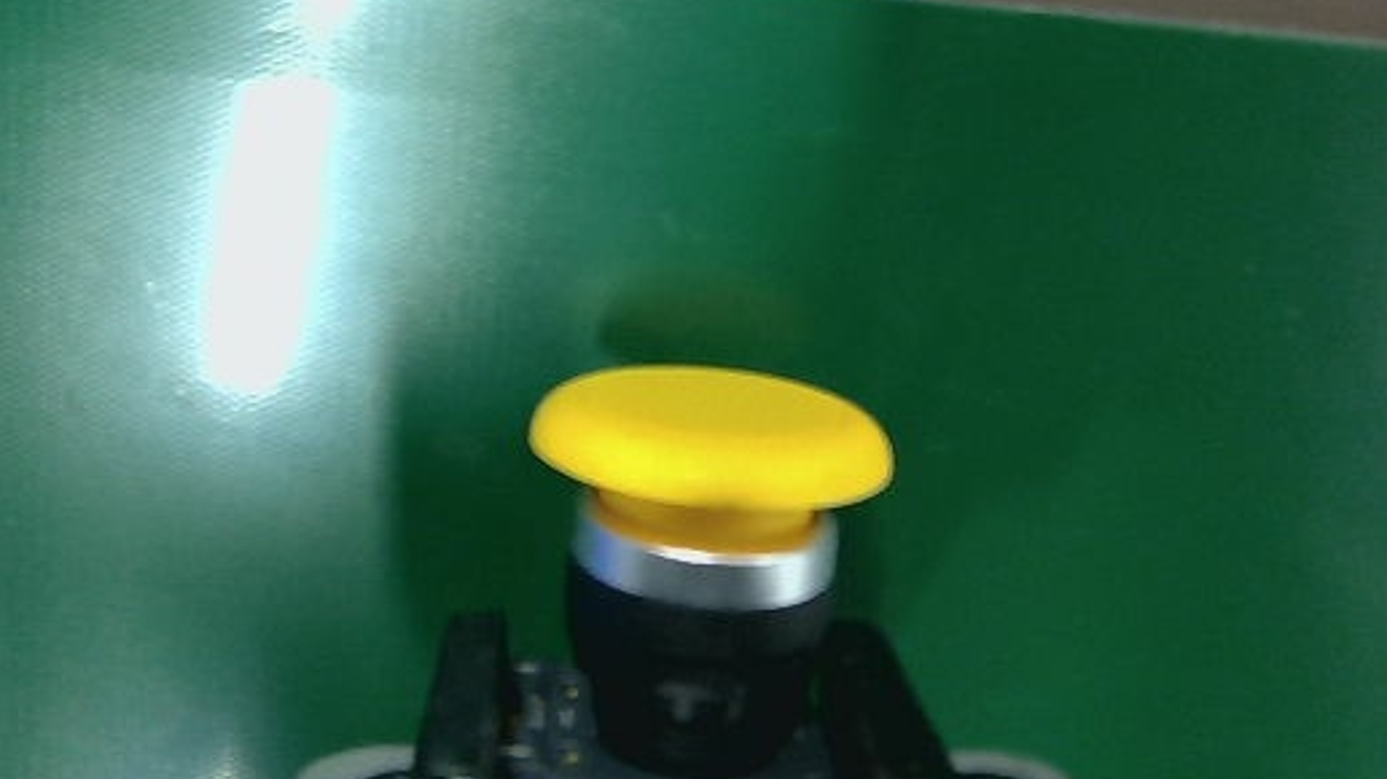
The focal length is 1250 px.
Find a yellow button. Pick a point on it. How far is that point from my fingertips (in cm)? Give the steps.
Where the fingertips would meet: at (681, 690), depth ≈ 16.0 cm
Yellow button: at (700, 455), depth ≈ 14.0 cm
Ahead = object depth - fingertip depth = 14.0 - 16.0 = -2.0 cm
Right of the fingertips ≈ 0.1 cm
Down from the fingertips ≈ -3.4 cm
Straight-line distance = sqrt(ahead^2 + right^2 + down^2) = sqrt((-2.0)^2 + 0.1^2 + (-3.4)^2) = 3.9 cm
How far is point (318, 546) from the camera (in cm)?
17.2
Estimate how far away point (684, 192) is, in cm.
16.4
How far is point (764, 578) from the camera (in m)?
0.138
